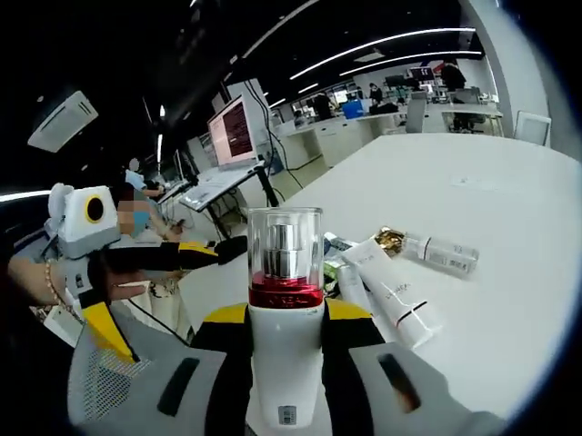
Give an estimate of the distance between the spot at pixel (173, 74) and the spot at pixel (244, 160). Measure in m. Leave out the unit.
0.502
Please tell me the depth of the spot at pixel (240, 84) as seen from the camera. Measure in m. Leave out the unit.
4.013
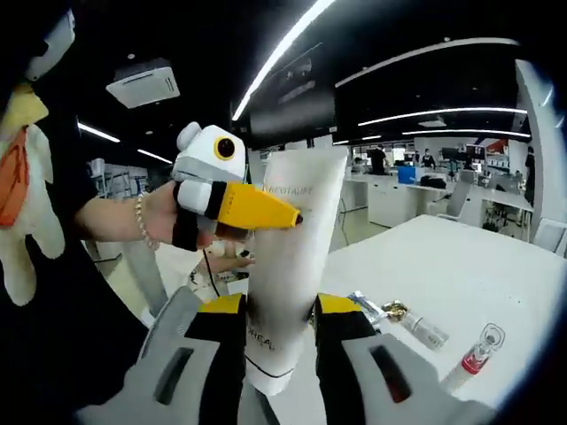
Give an estimate of the distance between the spot at pixel (320, 228) and the spot at pixel (409, 244). Measure in m. Leave out the unit.
0.754
Please tell me the depth of the spot at pixel (320, 228) as seen from the camera. Measure in m. Leave out the unit.
0.097
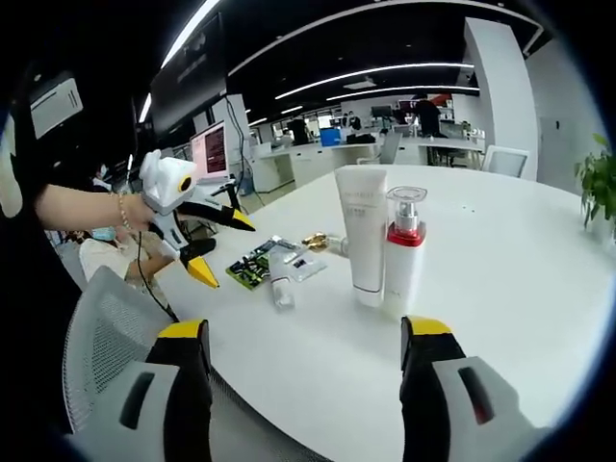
Give an estimate of the distance between the spot at pixel (188, 358) and the spot at pixel (423, 118). Measure in m. Leave out the unit.
4.061
Please tell me the depth of the spot at pixel (423, 118) as seen from the camera. Measure in m. Leave out the unit.
2.782
